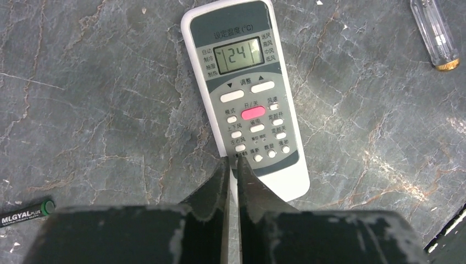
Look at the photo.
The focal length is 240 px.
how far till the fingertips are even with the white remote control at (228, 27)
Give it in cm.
I'd say 4.9 cm.
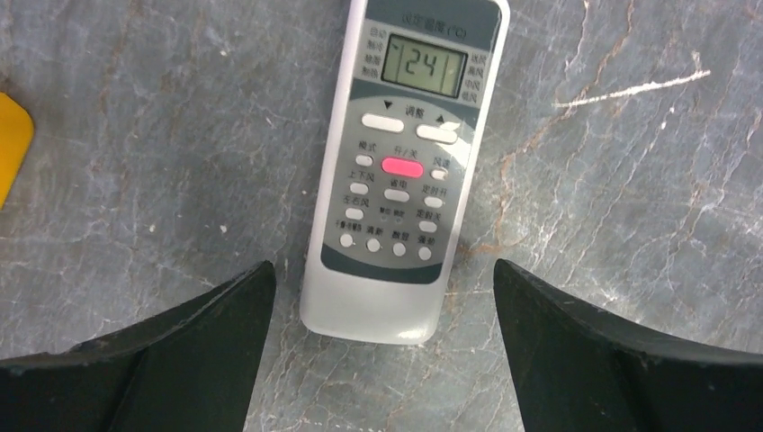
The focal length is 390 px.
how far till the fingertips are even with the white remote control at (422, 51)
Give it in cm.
I'd say 4.3 cm.
